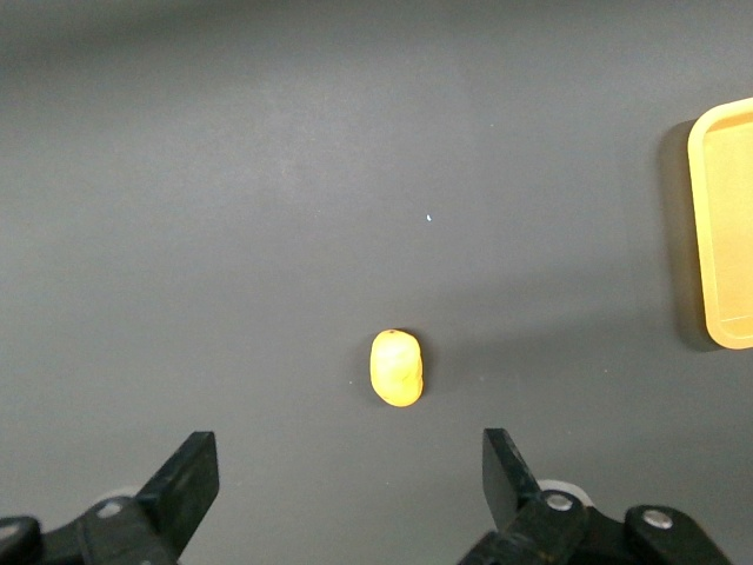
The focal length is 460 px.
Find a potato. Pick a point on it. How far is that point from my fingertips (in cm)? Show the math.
Where the fingertips would meet: pixel (351, 460), depth ≈ 16.4 cm
Potato: pixel (397, 367), depth ≈ 51.1 cm
Forward = object depth - fingertip depth = 51.1 - 16.4 = 34.7 cm
Right of the fingertips ≈ 2.9 cm
Down from the fingertips ≈ 2.7 cm
Distance = sqrt(forward^2 + right^2 + down^2) = sqrt(34.7^2 + 2.9^2 + 2.7^2) = 34.9 cm
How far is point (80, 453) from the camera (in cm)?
60.8
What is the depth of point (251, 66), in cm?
49.6
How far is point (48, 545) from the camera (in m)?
0.10
